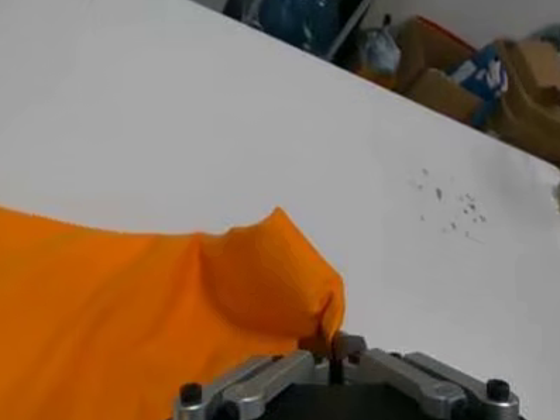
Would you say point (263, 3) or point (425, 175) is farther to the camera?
point (263, 3)

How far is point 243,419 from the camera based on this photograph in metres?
0.156

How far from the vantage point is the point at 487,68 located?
1.905 m

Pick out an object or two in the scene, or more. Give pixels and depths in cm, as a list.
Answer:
- orange cloth (62, 334): 26.9 cm

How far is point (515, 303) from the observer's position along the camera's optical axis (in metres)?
0.494

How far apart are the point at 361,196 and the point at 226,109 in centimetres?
15.5

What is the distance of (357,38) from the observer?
1.939 metres

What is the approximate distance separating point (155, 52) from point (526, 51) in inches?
80.81

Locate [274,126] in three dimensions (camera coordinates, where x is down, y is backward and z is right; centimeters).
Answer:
(-8.1, -45.3, -0.5)

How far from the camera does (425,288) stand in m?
0.436

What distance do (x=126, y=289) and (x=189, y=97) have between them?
196 mm

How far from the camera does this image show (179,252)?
315mm

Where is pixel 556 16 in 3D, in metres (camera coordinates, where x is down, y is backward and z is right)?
(-0.871, -2.034, 1.244)

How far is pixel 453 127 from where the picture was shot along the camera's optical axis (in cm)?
63.8

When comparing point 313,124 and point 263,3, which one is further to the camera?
point 263,3

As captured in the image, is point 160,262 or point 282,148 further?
point 282,148

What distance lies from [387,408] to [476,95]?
2024mm

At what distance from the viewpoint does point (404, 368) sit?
187 millimetres
